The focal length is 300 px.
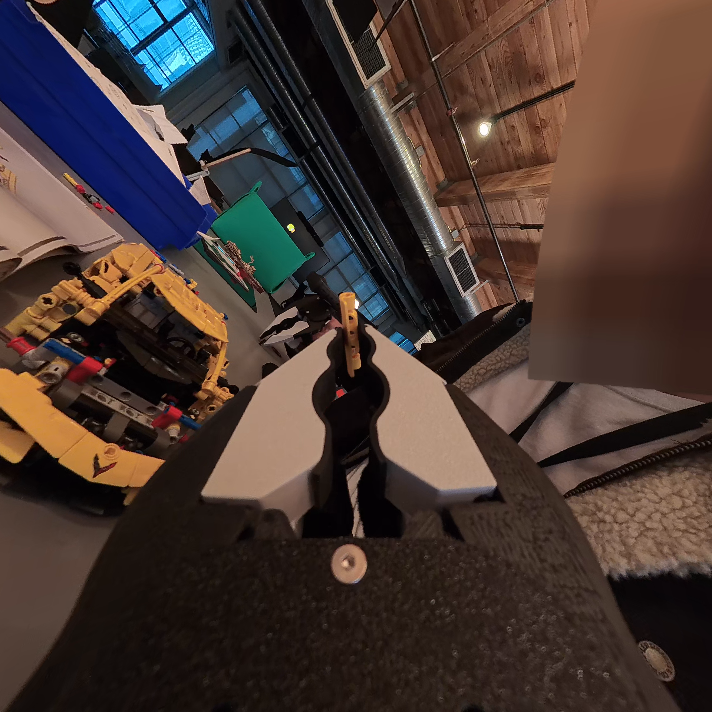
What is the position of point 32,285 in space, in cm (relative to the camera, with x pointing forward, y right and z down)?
(20.4, -22.1, -4.8)

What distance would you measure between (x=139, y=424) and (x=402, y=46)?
4.753 m

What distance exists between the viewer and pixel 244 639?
4.2 centimetres

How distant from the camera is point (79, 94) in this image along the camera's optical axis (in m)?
0.378

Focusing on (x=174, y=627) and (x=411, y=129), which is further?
(x=411, y=129)

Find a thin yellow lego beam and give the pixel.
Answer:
(348, 331)

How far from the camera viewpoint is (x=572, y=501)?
0.227 meters

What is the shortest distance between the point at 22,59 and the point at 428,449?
62.5cm

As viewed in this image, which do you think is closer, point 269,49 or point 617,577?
point 617,577

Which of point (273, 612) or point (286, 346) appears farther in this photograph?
point (286, 346)

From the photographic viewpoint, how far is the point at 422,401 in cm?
8.9

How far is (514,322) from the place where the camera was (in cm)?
32.8

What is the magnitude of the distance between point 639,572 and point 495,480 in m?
0.202

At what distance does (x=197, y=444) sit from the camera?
7.5 cm

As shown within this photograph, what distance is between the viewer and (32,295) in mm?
197

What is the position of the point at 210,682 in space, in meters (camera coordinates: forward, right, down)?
(0.038, -0.019, 0.042)

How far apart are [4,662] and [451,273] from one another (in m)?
4.407

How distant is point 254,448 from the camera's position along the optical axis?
0.242 ft
